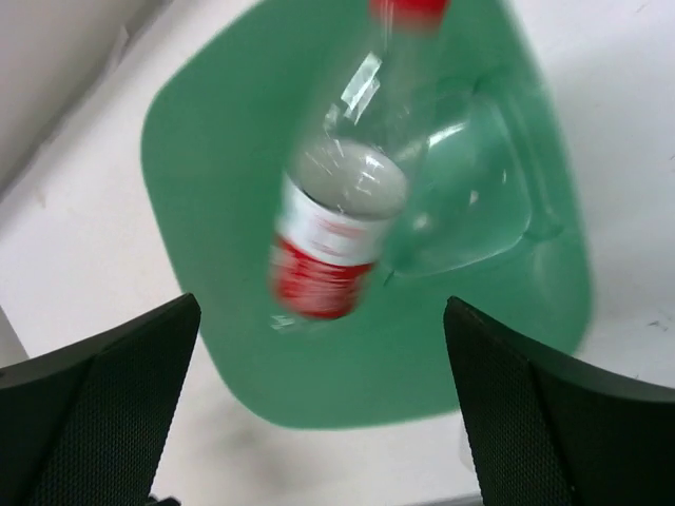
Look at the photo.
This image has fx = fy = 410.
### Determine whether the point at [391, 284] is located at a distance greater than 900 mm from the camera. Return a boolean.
false

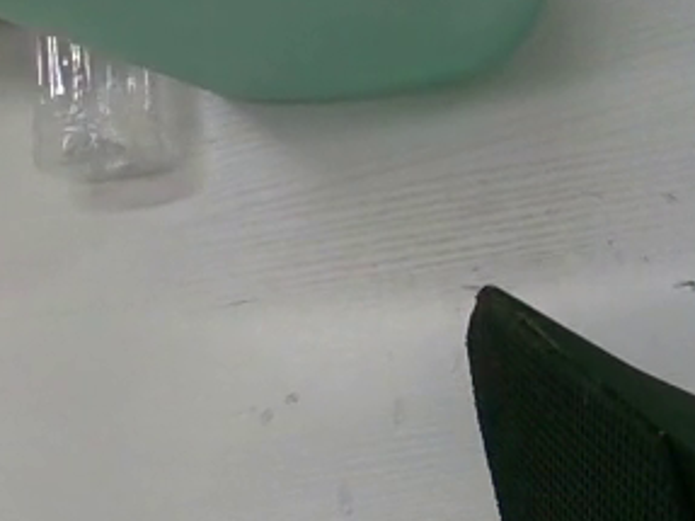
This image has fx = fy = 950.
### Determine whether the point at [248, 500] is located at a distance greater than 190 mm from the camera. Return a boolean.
true

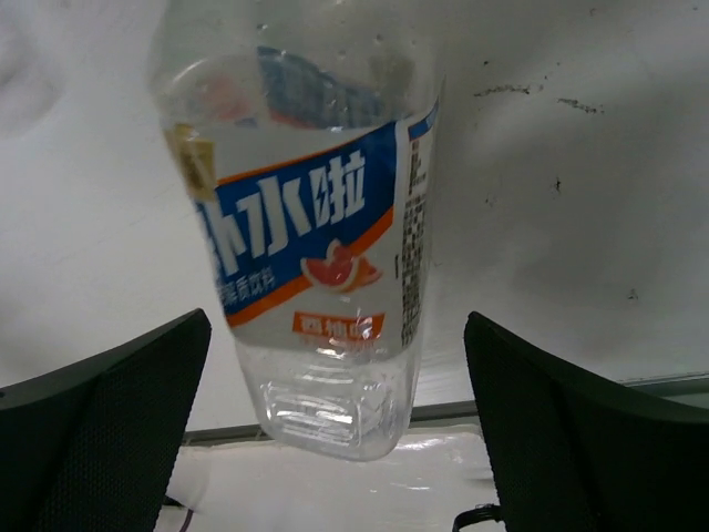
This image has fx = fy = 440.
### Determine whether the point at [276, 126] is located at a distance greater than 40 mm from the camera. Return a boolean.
true

